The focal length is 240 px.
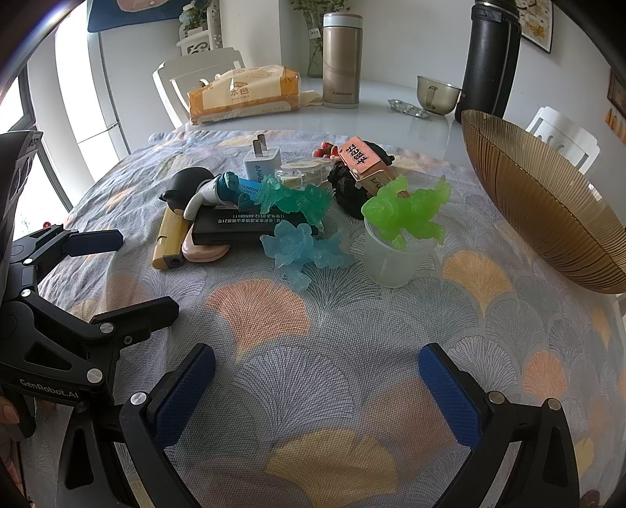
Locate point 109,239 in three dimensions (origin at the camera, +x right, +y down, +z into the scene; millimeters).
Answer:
(-171, -32, 146)

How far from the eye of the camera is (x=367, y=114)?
0.342m

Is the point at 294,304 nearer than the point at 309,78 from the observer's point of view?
Yes

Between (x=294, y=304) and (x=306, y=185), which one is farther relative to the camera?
(x=306, y=185)

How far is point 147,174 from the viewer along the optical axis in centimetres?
23.0

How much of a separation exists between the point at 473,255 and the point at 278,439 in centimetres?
17.1

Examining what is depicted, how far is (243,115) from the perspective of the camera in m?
0.330

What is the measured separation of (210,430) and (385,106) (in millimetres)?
547

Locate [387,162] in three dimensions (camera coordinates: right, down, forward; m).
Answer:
(0.063, -0.100, 0.187)

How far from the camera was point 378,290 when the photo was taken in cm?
13.5

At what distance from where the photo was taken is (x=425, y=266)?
0.475 feet

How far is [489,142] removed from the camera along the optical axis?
118 millimetres

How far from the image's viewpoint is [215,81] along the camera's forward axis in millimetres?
310

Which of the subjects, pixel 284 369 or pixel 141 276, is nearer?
pixel 284 369

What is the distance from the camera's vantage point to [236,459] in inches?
3.21

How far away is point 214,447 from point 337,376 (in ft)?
0.225

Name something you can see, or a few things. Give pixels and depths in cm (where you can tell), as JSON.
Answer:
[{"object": "black flask", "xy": [489, 59]}, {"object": "large brown ribbed bowl", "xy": [544, 203]}, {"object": "frosted cup", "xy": [395, 258], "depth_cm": 11.3}, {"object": "green toy", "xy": [407, 211], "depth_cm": 10.6}, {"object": "teal toy", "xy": [294, 201], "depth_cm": 13.9}, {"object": "small metal cup", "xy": [436, 94], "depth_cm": 35.0}]

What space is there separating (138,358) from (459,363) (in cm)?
17.9
